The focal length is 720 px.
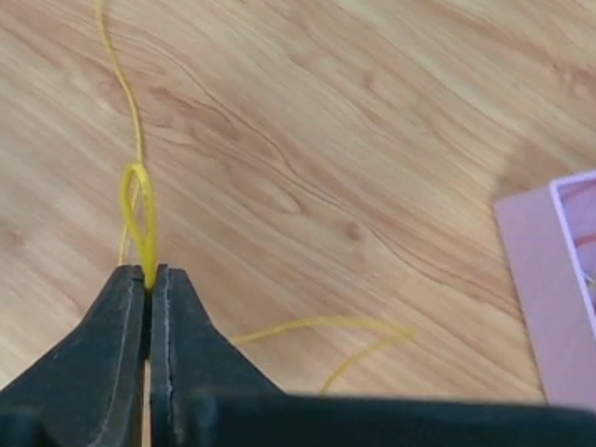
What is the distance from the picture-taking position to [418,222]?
1.322 ft

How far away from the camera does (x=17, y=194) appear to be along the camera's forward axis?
379 mm

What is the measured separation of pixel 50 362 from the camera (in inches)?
3.47

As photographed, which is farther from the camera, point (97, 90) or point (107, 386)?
point (97, 90)

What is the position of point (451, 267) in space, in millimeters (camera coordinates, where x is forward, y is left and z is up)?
(403, -77, -23)

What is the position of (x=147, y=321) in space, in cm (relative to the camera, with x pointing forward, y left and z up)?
(11.1, 2.4, -1.5)

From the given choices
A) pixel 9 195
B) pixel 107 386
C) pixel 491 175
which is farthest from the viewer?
pixel 491 175

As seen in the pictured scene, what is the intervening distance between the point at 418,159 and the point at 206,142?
11.4 cm

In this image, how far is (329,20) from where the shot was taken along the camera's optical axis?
40.5 cm

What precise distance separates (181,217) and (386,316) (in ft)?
0.40

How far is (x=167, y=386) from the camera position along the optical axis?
0.08 meters

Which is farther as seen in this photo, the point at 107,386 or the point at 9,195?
the point at 9,195

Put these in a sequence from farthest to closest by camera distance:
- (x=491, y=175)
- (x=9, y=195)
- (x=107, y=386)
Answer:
(x=491, y=175) → (x=9, y=195) → (x=107, y=386)

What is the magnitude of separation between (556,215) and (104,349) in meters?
0.28

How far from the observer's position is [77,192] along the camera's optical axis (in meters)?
0.38

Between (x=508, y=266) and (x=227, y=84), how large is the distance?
0.18 meters

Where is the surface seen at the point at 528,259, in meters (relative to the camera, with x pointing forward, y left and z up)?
(0.379, -0.108, -0.017)

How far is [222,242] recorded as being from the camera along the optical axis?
15.36 inches

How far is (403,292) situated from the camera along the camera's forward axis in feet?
1.31

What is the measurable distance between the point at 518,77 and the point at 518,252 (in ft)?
0.32

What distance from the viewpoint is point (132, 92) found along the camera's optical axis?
390 millimetres

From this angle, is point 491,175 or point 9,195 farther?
point 491,175

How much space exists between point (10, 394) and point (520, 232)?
1.101 feet
